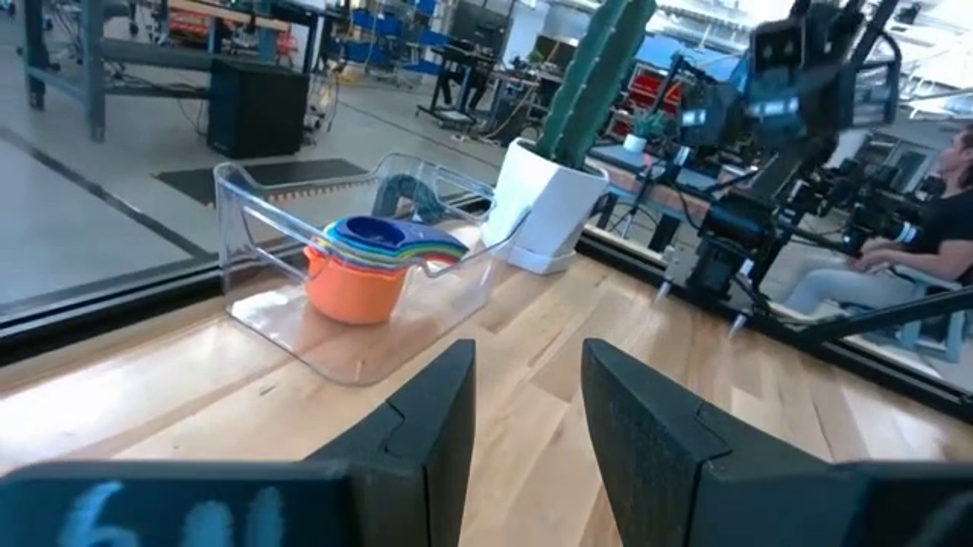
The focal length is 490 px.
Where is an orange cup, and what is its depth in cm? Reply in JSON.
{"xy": [353, 295], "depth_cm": 38.5}
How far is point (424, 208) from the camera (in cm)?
65.0
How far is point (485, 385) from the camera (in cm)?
39.3
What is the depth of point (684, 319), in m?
0.638
